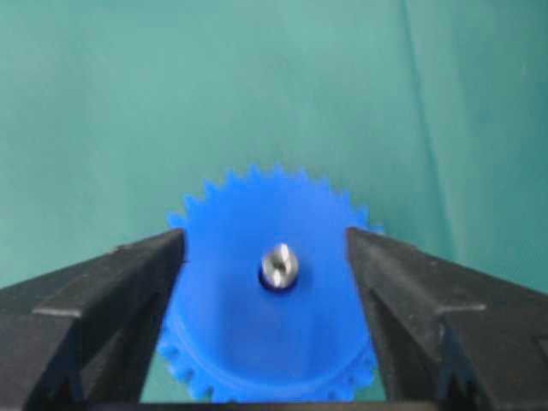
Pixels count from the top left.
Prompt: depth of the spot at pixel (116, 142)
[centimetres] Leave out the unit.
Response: 22.1

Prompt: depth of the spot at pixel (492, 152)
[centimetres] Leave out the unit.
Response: 22.6

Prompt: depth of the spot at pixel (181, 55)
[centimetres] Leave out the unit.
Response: 23.4

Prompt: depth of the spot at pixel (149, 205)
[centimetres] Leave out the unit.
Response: 21.3

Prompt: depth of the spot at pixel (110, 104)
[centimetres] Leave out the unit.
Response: 22.6

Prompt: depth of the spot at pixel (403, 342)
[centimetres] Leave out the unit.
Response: 12.9

